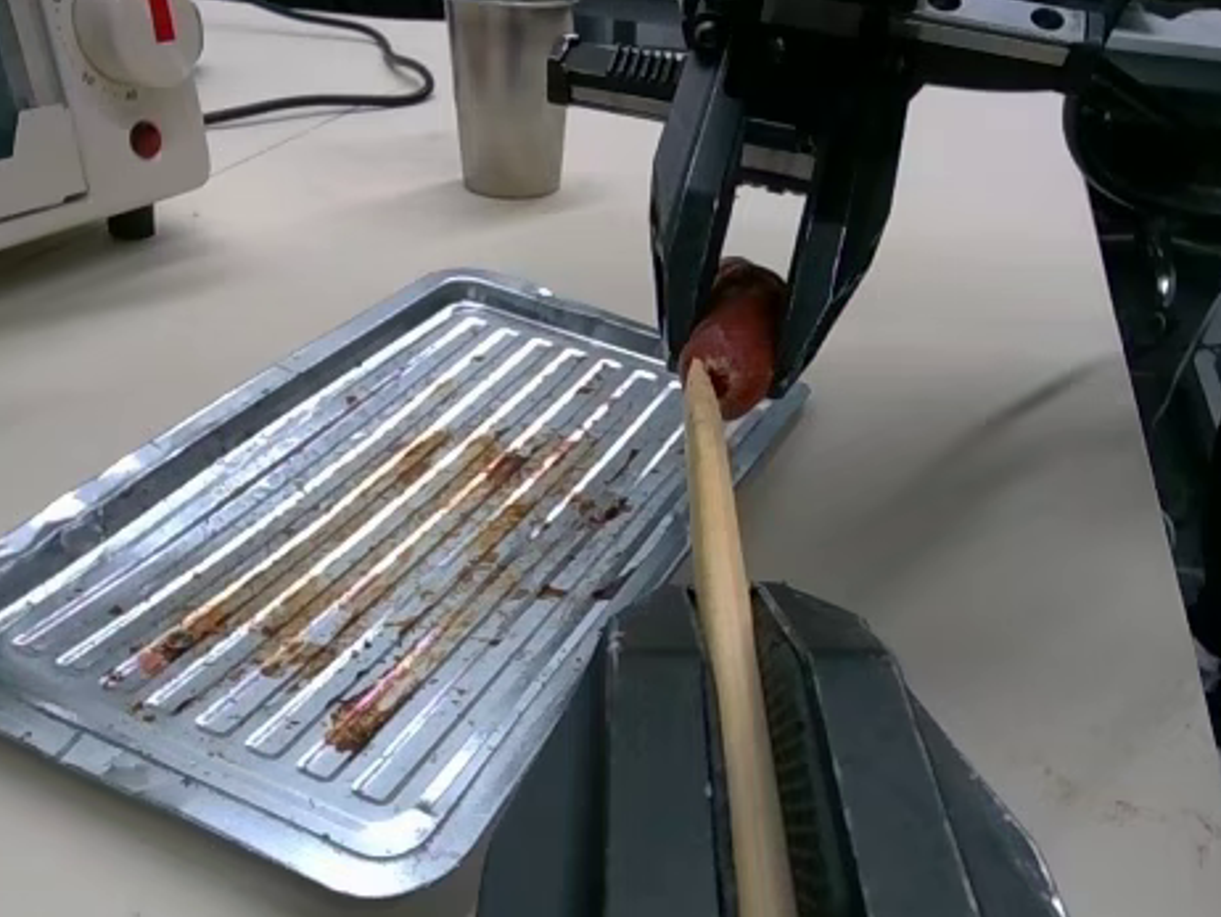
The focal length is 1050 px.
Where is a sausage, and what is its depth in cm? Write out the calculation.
Position in the image: (733, 339)
Edge pixels: (698, 323), (773, 355)
Apparent size = √((773 - 698)² + (355 - 323)²) = 82 px
Actual size ≈ 1.5 cm
Depth = focal length × actual size / apparent size = 1050 × 1.5 / 82 = 19.2 cm
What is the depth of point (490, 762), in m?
0.203
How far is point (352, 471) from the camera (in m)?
0.284
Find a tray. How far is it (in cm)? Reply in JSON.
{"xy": [310, 624], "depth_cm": 23.3}
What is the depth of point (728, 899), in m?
0.062
